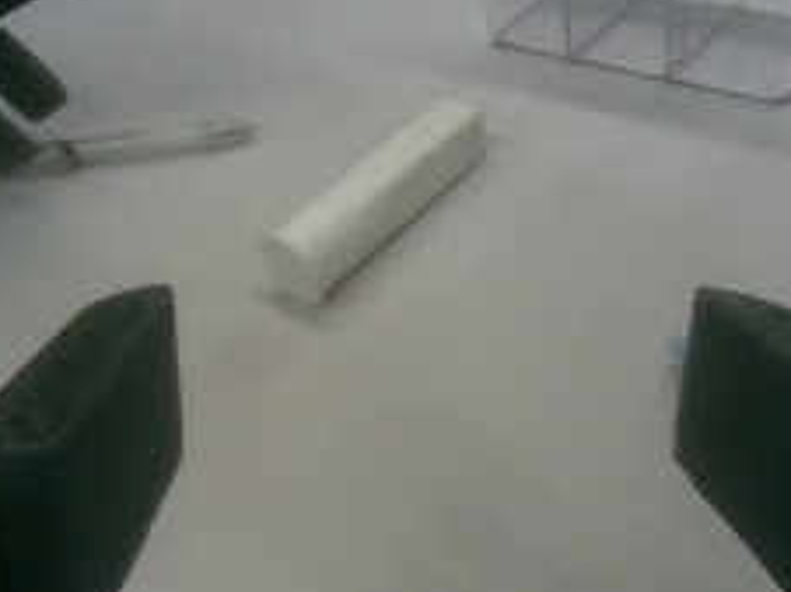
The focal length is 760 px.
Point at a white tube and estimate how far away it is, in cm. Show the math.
Position in the image: (428, 152)
Opposite edges: (353, 166), (400, 227)
Apparent span = √((400 − 353)² + (227 − 166)²) = 77 px
Real span ≈ 2.5 cm
Depth = focal length × real span ÷ apparent span = 760 × 2.5 ÷ 77 = 24.7 cm
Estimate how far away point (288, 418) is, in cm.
21.0
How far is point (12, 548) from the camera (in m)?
0.066
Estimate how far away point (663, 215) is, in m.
0.232
